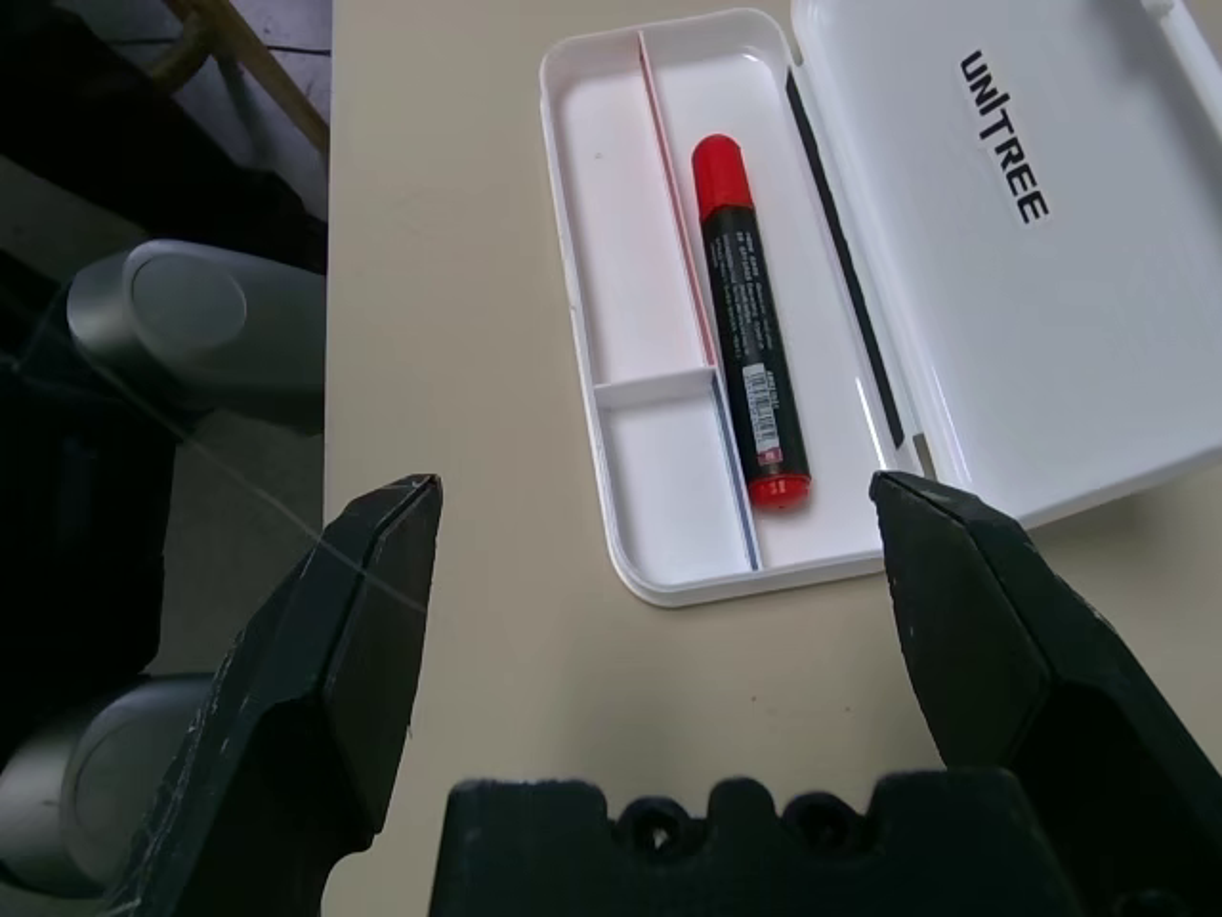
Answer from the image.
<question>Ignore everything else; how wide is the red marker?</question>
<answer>0.018 m</answer>
